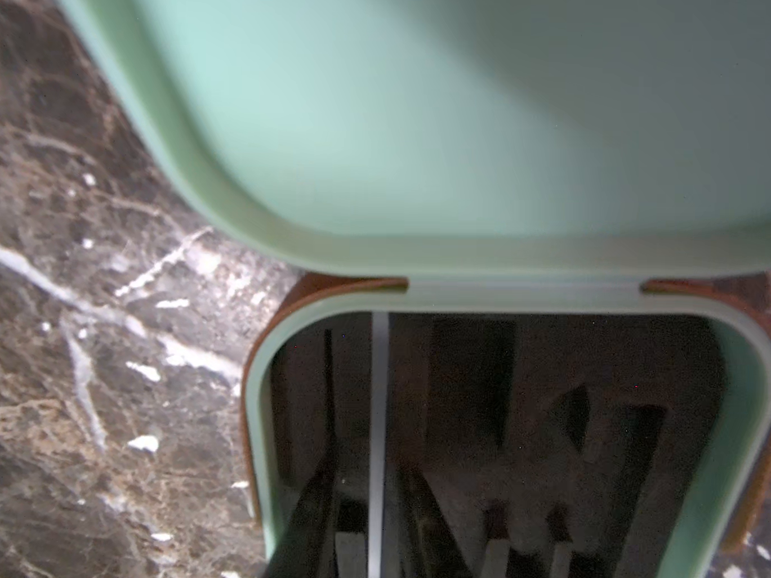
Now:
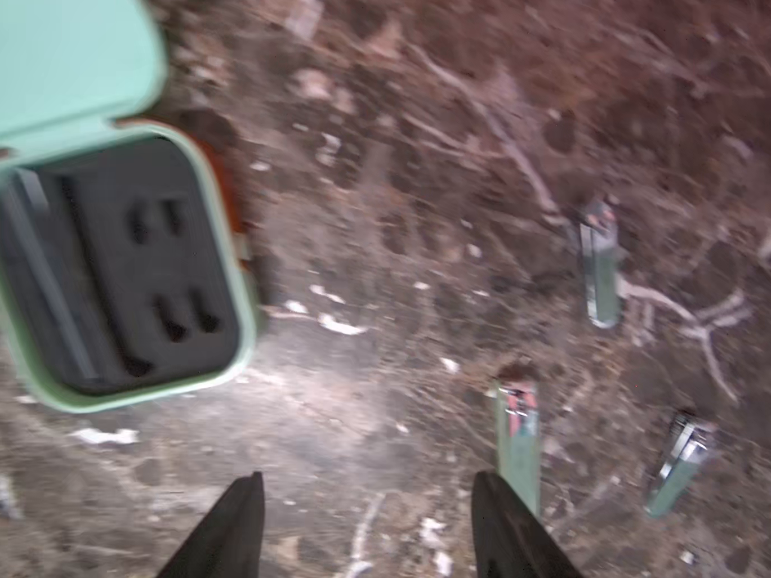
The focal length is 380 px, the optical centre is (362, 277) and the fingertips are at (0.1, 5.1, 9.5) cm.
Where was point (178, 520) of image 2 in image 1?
out of view
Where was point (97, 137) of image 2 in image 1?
[587, 297]
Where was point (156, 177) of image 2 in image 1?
[639, 370]
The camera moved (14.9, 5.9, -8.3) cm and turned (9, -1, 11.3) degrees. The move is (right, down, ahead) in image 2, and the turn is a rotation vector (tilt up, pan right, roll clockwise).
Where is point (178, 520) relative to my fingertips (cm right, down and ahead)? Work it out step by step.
Same point in image 1: out of view, so can't triangulate
Depth ≈ 20.5 cm
Right of the camera ≈ -10.0 cm
Down from the camera ≈ 12.3 cm
From the fingertips = (right, down, depth) − fingertips = (-10.0, 12.3, 20.5) − (0.1, 5.1, 9.5) = (-10.1, 7.2, 11.0) cm
Between the fingers? no
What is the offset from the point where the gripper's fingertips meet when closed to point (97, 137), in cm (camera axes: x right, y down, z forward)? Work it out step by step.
Same point in image 1: (587, 297)
Lens distortion: small
Corrected for the turn = (587, 297) rotated by (-9, 1, -11.3) degrees = (604, 311)
Parallax in x = 604 − 97 = 507 px
Pixels from centre = 604 − 362 = 242 px
Depth = (focal length × move right − pixels from centre × move ahead) ÷ parallax = (380 × 14.9 − 242 × (-8.3)) ÷ 507 = (5662 − (-2008.6)) ÷ 507 = 7670.6 ÷ 507 = 15.1 cm
Right of the camera ≈ -10.6 cm
Down from the camera ≈ -5.2 cm
From the fingertips = (right, down, depth) − fingertips = (-10.6, -5.2, 15.1) − (0.1, 5.1, 9.5) = (-10.7, -10.3, 5.6) cm
Between the fingers? no
